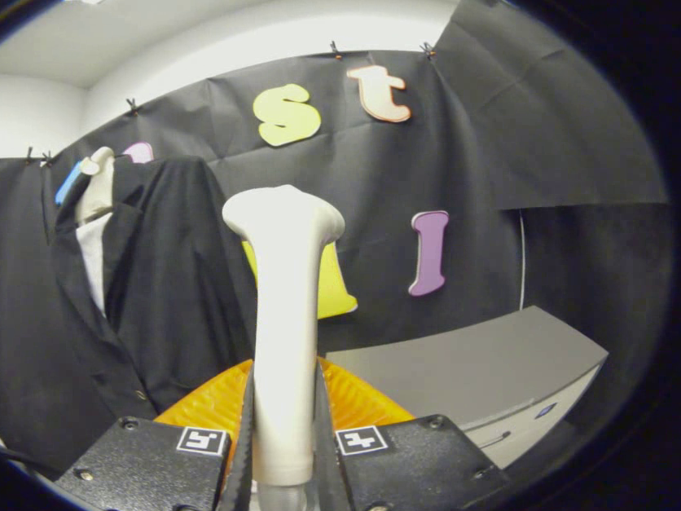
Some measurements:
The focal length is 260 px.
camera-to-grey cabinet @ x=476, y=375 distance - 38 cm
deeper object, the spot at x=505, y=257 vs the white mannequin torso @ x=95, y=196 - the spot at x=505, y=257
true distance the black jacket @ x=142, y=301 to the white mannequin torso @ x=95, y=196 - 26 cm
